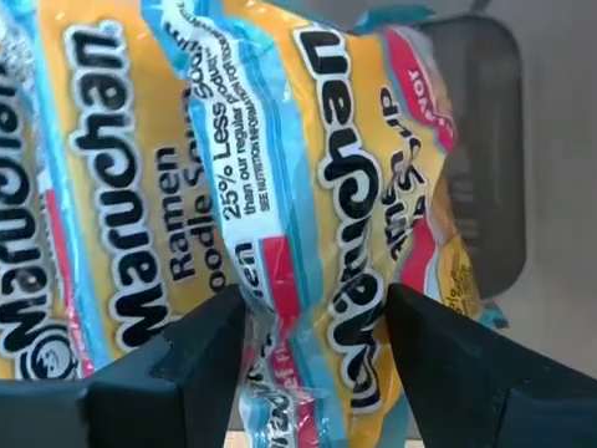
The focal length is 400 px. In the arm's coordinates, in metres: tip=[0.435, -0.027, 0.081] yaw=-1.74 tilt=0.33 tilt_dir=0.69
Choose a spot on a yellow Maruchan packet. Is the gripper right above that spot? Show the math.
Yellow Maruchan packet: at (342, 213)
Spot straight below the gripper: (314, 298)
Offset right in the picture ≈ 0.009 m
Offset up in the picture ≈ 0.025 m
Picture right, in the arm's axes = (cos(yaw), sin(yaw)) = (cos(-1.74), sin(-1.74)) = (-0.168, -0.986)
Picture up, in the arm's axes = (-sin(yaw), cos(yaw)) = (0.986, -0.168)
Move = offset right × picture right + offset up × picture up = 0.009 × (-0.168, -0.986) + 0.025 × (0.986, -0.168) = (0.023, -0.013) m
Target = tip + move = (0.435, -0.027) + (0.023, -0.013) = (0.458, -0.040) m
Distance to move = √(0.023² + (-0.013)²) = 0.026 m
Lined up (within 0.02 m)? 0.026 ≥ 0.02, so no
